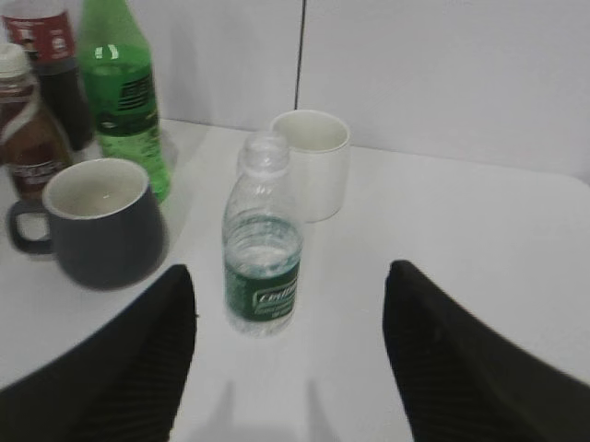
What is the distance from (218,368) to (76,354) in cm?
27.8

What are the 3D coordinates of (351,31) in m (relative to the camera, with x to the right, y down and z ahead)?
(0.059, -0.186, 0.488)

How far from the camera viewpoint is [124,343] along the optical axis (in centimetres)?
8.1

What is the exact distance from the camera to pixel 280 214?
0.296 m

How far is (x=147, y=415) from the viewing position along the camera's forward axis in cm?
8.4

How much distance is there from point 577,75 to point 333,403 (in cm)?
41.5

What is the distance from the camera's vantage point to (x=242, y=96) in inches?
22.07

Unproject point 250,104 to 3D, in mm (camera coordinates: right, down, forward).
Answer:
(-59, -125, 566)

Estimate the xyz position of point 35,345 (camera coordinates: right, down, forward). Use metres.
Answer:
(-0.195, 0.106, 0.340)

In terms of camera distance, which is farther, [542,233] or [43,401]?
[542,233]

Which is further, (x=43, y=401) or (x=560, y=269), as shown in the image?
(x=560, y=269)

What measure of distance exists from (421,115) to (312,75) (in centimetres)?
13.6

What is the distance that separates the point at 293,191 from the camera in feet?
1.441

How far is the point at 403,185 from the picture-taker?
51.9 cm

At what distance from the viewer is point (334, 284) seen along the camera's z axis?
0.404 meters

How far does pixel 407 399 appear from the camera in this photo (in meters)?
0.102

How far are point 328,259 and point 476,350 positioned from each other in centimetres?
35.0

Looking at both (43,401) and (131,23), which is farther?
(131,23)

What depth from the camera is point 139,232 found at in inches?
14.23

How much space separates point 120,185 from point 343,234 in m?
0.213

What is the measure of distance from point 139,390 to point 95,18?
35.0 cm
